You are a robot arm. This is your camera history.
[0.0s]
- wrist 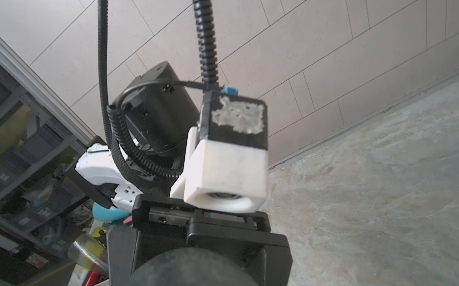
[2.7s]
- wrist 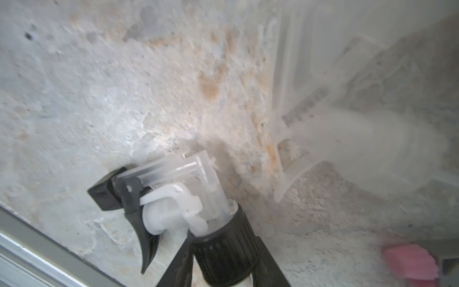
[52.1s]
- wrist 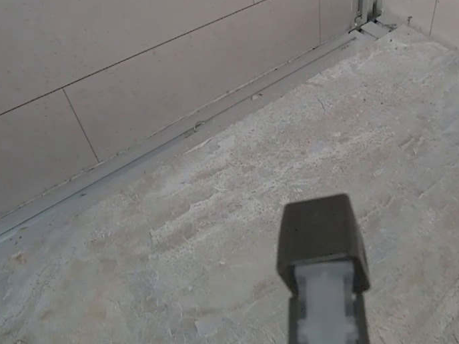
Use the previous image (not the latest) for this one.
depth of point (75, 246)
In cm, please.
10.9cm
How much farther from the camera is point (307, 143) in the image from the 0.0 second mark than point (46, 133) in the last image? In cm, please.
28.8cm
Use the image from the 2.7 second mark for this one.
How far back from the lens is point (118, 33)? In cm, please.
7.6cm
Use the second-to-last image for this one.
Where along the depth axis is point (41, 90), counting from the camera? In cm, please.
8.4cm
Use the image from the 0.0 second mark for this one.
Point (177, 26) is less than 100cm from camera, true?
yes
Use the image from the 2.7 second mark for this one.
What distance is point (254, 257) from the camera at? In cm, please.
7.6cm
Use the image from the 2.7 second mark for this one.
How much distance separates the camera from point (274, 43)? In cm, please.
7.3cm
